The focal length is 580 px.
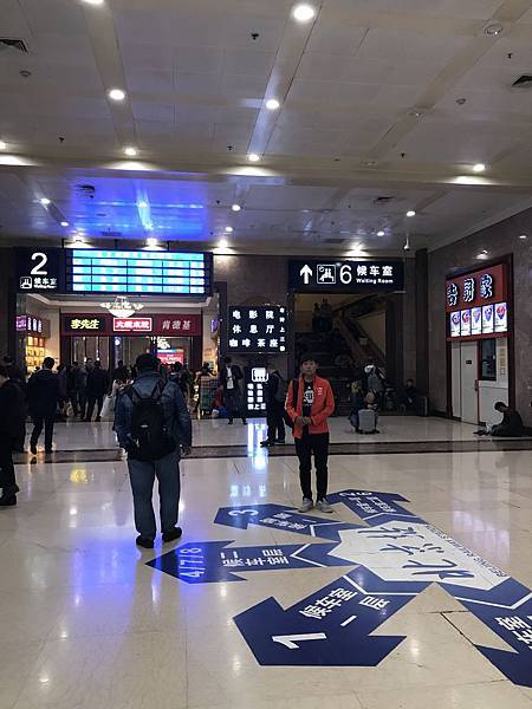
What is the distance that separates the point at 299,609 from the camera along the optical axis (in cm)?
304

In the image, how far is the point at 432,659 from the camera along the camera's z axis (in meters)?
2.52

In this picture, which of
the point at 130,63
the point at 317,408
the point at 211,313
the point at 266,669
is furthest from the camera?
the point at 211,313

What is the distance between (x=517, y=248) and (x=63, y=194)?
8455 millimetres

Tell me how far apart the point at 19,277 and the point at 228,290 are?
15.8 ft

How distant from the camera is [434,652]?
8.46 ft

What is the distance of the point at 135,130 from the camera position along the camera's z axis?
295 inches

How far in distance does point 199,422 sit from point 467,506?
830 centimetres

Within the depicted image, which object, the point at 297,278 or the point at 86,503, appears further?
the point at 297,278

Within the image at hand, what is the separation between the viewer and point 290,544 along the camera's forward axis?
4.12m

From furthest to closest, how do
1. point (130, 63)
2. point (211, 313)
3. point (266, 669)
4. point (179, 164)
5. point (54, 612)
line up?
point (211, 313) > point (179, 164) > point (130, 63) > point (54, 612) > point (266, 669)

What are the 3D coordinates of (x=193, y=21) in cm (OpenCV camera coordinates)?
(-66, -302, 523)

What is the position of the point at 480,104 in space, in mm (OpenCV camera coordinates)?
(2561, -2984, 6879)

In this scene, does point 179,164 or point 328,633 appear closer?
point 328,633

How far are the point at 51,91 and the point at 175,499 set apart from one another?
4935 mm

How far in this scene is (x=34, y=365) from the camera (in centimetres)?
1891

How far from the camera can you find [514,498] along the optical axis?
17.9ft

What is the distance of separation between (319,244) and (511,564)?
11287 mm

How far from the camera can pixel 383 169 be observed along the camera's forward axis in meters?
8.80

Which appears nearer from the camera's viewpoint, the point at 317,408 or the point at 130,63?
the point at 317,408

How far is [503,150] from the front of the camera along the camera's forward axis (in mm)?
8273

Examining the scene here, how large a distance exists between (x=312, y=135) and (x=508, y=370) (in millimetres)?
6286

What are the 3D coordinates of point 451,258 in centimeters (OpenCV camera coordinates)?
(435, -226, 1355)
